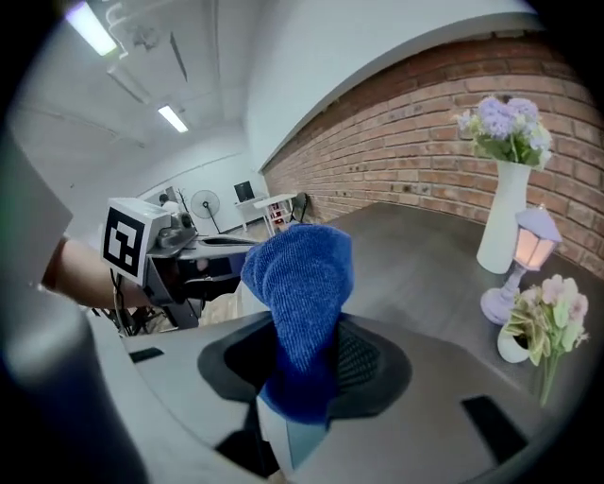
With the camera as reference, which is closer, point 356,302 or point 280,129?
point 356,302

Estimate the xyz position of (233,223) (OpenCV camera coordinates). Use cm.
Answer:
(-208.4, -56.8, 390.0)

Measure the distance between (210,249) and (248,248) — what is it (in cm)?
4.1

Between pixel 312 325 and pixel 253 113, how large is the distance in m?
3.147

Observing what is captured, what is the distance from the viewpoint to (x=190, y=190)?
3.169 m

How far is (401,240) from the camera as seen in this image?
0.382 metres

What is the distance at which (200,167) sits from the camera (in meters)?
3.089

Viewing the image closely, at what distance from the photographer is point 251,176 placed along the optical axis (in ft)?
11.970

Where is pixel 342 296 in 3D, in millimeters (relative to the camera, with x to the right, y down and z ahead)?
(25, 36, 91)

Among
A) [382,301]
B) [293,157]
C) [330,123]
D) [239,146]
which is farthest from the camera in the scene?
[239,146]

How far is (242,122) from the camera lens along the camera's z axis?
304.0 cm

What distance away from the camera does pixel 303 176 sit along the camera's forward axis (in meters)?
1.572

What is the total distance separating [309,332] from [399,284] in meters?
0.263

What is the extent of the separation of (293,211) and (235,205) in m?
2.308

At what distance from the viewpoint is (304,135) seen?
1.194 meters

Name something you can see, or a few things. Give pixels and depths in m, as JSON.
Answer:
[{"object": "blue cloth", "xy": [299, 294], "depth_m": 0.083}]

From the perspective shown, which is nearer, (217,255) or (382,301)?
(217,255)

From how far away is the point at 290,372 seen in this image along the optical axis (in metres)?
0.072
